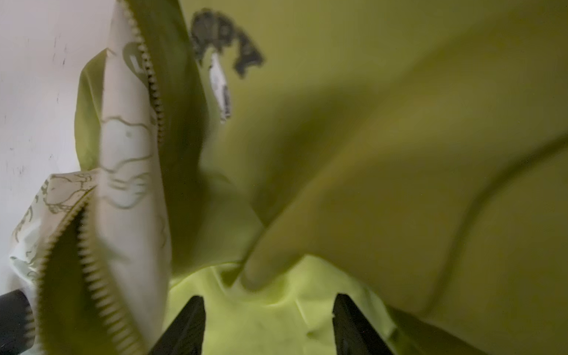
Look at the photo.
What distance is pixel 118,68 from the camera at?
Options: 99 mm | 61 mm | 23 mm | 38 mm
99 mm
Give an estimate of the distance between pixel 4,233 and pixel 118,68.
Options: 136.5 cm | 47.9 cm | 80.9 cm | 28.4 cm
47.9 cm
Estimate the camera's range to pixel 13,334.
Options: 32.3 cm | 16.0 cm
32.3 cm
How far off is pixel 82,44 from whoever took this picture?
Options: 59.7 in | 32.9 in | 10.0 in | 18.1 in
10.0 in
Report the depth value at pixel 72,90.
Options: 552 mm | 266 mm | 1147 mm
266 mm
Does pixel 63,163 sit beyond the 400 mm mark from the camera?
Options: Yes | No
No
